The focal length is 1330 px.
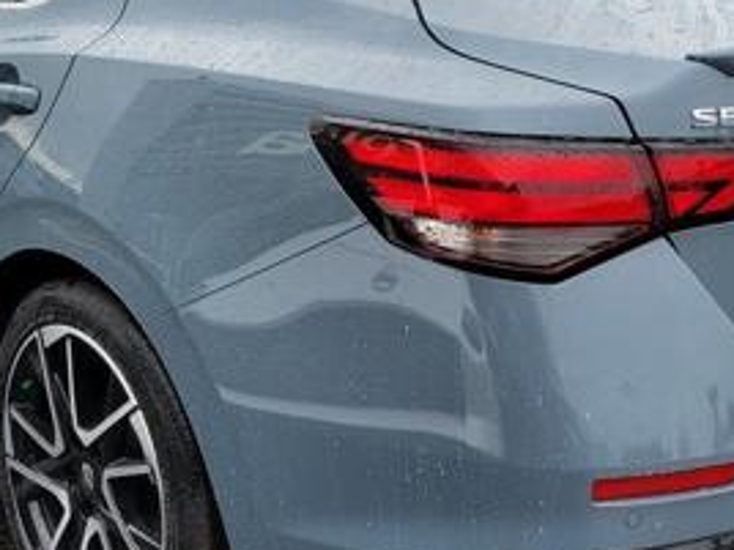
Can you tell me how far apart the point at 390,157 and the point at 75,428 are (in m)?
0.95

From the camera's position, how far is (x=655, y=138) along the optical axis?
5.73 ft

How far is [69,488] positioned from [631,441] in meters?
1.19

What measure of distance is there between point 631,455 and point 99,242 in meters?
0.95

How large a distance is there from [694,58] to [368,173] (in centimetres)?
47

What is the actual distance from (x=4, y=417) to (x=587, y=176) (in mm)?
1407

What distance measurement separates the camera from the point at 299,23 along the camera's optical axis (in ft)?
6.68

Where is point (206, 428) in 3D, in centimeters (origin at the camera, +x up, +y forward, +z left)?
(-24, 209, 25)

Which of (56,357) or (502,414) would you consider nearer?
(502,414)

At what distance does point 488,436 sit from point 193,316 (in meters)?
0.53

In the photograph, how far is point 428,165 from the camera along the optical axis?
1765 mm

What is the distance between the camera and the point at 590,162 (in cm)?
173

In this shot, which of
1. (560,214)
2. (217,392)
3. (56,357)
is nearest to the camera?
(560,214)

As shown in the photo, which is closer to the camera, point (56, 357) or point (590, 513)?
point (590, 513)

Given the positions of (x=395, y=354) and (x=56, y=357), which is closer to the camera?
(x=395, y=354)

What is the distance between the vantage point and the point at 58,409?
97.1 inches

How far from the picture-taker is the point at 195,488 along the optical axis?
2177mm

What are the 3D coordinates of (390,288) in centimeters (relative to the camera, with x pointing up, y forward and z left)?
(-2, 181, -3)

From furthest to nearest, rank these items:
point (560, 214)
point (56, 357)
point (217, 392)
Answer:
point (56, 357)
point (217, 392)
point (560, 214)

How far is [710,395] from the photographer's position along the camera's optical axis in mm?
1783

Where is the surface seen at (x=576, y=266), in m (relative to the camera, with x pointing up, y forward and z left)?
(0.01, 1.74, -0.27)

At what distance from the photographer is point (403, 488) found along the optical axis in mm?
1879

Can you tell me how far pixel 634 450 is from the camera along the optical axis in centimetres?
175
